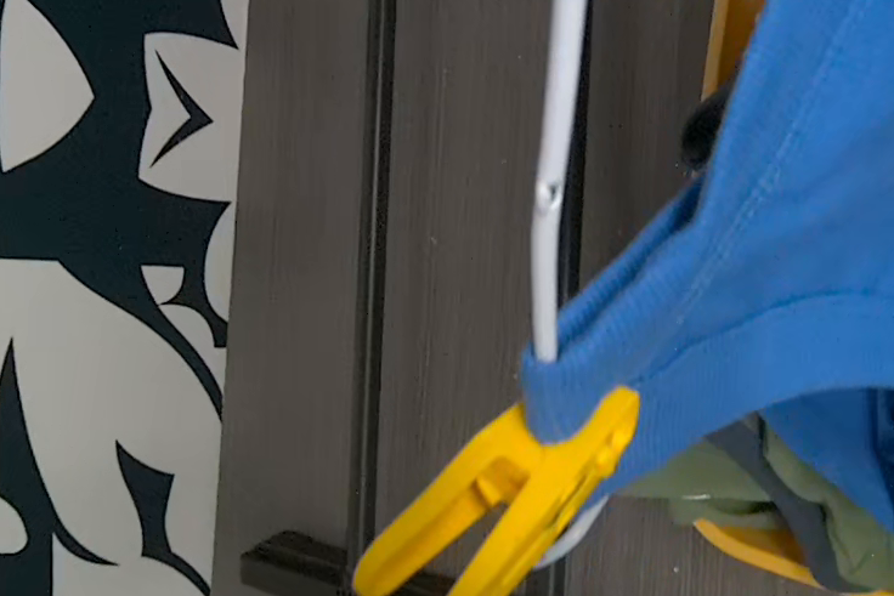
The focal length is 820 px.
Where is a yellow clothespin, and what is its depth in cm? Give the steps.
Pixel: (510, 471)
Opposite edges: (452, 460), (554, 543)
Span in the image = √((554 - 452)² + (543 - 460)²) = 132 px
Actual span ≈ 2.3 cm
Depth = focal length · actual span / span in the image = 820 · 2.3 / 132 = 14.3 cm
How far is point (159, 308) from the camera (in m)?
0.65
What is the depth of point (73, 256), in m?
0.60
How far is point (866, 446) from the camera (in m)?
0.31
